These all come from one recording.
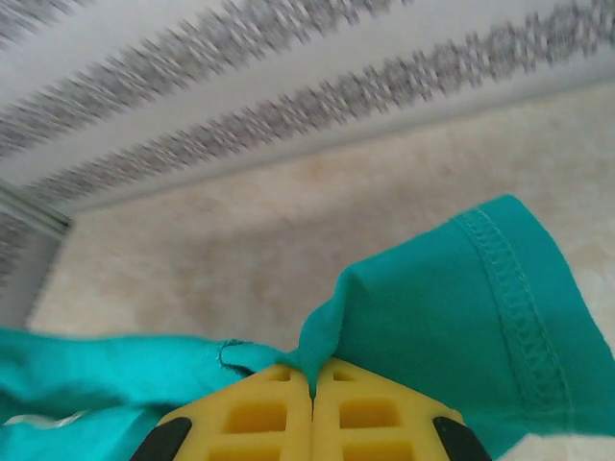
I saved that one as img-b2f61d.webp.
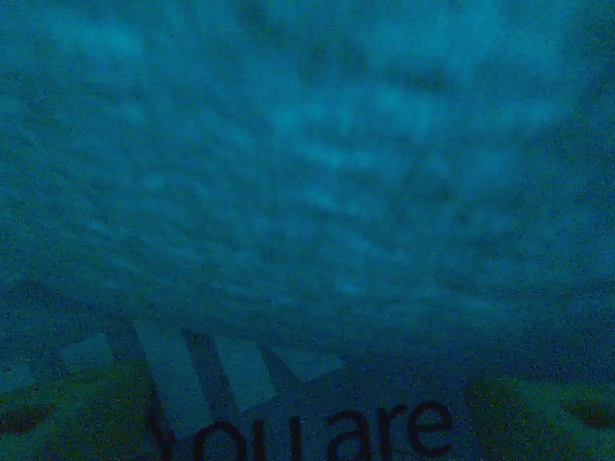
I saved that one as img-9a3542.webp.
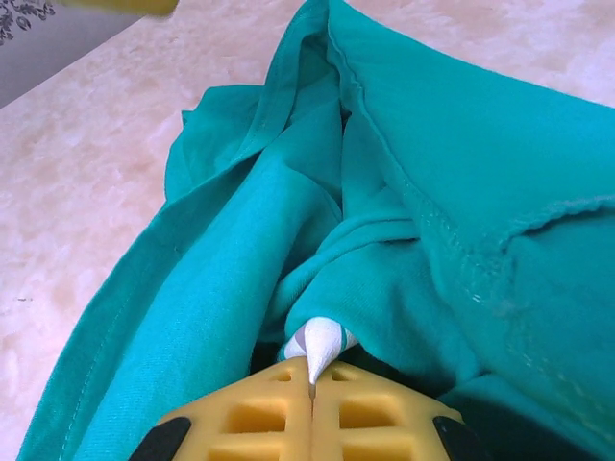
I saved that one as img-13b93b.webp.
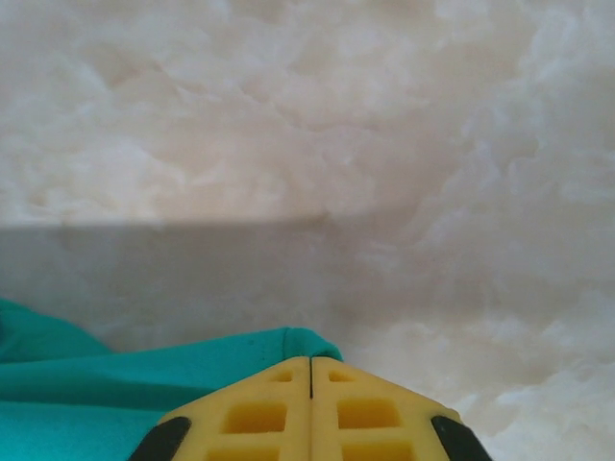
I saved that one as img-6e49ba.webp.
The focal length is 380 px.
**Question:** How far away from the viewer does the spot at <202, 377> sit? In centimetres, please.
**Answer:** It's roughly 15.3 centimetres from the lens.

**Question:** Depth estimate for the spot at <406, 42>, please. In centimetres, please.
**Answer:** I'd say 19.9 centimetres.

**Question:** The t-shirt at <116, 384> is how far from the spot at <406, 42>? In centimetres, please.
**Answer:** The distance is about 21.5 centimetres.

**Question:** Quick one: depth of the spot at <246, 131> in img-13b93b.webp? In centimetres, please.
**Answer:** 24.4 centimetres.

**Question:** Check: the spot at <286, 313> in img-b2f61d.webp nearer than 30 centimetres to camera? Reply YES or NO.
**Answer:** NO

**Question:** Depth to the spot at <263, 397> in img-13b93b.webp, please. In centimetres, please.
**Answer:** Approximately 7.1 centimetres.

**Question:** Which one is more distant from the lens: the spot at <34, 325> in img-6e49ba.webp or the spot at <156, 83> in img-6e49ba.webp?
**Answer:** That would be the spot at <156, 83> in img-6e49ba.webp.

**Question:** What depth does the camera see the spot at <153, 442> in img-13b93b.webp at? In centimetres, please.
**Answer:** 5.7 centimetres or so.

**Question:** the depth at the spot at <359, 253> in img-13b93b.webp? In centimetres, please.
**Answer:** Estimated at 10.5 centimetres.

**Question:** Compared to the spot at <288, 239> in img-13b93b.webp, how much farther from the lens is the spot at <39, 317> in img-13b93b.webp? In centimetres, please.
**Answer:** Just about 10.7 centimetres.

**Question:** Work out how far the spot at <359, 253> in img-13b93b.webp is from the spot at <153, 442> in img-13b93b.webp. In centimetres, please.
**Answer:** Approximately 6.6 centimetres.

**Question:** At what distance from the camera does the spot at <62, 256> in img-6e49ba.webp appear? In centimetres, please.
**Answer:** Its depth is about 19.6 centimetres.

